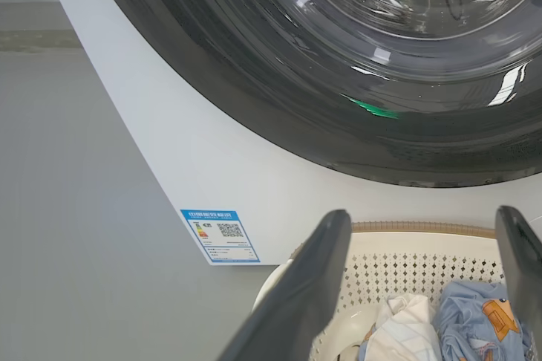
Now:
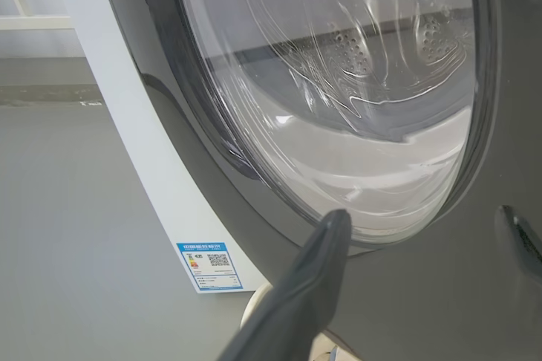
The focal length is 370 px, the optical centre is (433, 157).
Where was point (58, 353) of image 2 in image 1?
[57, 325]
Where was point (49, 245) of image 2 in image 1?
[55, 202]
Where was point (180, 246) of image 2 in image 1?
[185, 214]
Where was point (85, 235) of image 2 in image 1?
[93, 193]
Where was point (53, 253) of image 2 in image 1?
[58, 211]
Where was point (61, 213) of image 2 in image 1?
[70, 167]
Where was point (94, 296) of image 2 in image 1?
[99, 261]
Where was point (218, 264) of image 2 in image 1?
[230, 235]
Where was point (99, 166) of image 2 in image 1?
[113, 116]
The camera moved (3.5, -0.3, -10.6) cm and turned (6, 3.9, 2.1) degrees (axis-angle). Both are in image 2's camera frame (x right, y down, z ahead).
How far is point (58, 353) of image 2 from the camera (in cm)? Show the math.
Same point in image 1: (57, 325)
Lens distortion: too large to triangulate
Estimated depth ≈ 48.3 cm
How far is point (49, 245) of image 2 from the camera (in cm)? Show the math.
Same point in image 1: (55, 202)
Lens distortion: too large to triangulate
Estimated depth ≈ 63.3 cm
